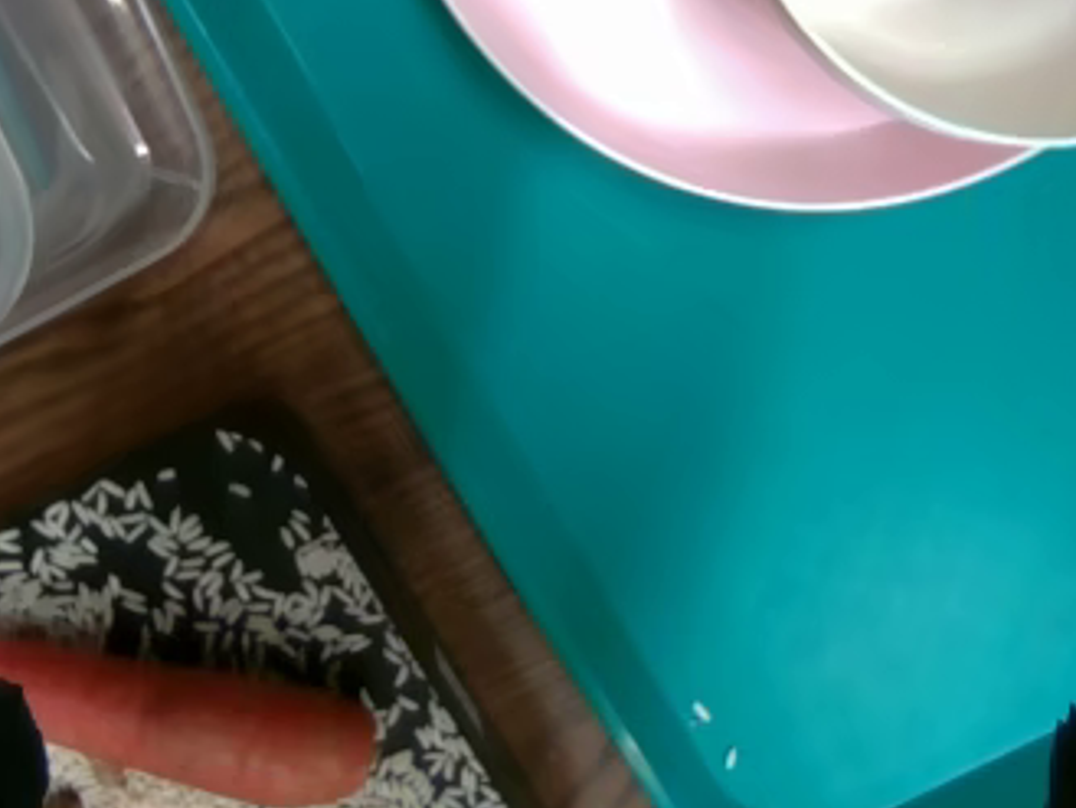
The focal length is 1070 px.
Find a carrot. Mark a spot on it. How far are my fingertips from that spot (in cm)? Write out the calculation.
Where the fingertips would meet: pixel (539, 738), depth ≈ 9.5 cm
Carrot: pixel (266, 740), depth ≈ 24.5 cm
Forward = object depth - fingertip depth = 24.5 - 9.5 = 15.0 cm
Right of the fingertips ≈ -6.5 cm
Down from the fingertips ≈ 5.4 cm
Distance = √(forward² + right² + down²) = √(15.0² + (-6.5)² + 5.4²) = 17.2 cm
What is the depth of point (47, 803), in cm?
27.4
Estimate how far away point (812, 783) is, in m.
0.28
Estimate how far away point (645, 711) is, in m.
0.27
